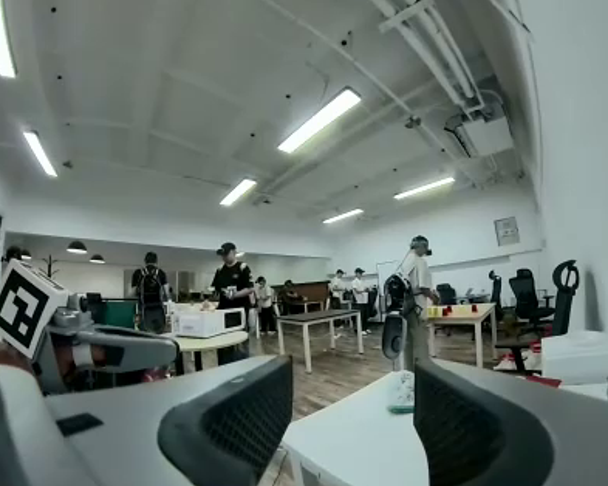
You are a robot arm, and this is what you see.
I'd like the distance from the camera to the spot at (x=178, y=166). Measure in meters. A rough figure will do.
4.75 meters

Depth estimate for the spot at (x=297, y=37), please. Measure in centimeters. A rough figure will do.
209 centimeters

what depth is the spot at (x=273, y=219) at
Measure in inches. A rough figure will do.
252 inches

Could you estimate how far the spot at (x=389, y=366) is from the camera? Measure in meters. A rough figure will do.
2.92 meters

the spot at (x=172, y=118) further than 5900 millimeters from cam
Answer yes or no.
No

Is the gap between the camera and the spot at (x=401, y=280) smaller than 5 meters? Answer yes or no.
Yes

